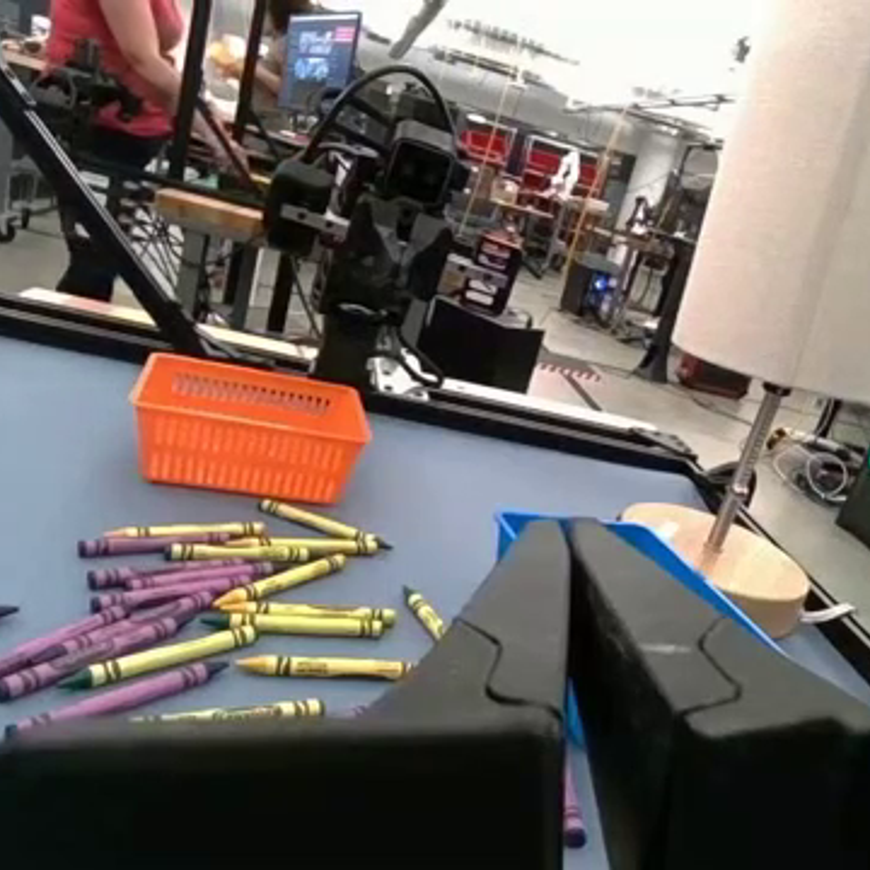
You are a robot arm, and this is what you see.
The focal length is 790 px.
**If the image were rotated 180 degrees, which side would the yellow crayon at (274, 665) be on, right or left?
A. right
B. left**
A. right

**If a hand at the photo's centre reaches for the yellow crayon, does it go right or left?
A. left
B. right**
A. left

